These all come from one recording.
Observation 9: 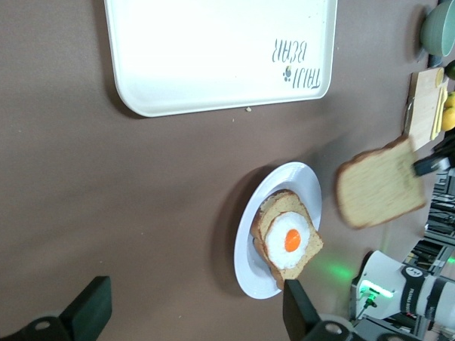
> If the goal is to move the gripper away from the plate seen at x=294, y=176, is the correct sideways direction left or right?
left
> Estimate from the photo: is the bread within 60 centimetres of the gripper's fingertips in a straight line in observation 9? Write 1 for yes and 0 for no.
1
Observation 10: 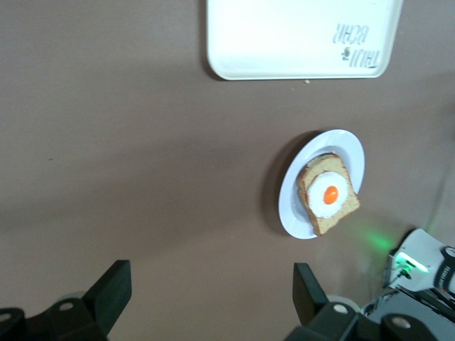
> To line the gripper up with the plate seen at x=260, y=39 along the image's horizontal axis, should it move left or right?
right
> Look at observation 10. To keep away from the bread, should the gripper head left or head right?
left
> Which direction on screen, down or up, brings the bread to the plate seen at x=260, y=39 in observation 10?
up
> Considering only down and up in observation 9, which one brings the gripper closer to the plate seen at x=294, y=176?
up
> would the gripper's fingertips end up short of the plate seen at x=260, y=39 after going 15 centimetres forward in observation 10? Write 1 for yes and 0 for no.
1
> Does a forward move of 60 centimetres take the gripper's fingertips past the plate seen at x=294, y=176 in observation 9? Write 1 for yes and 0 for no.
1
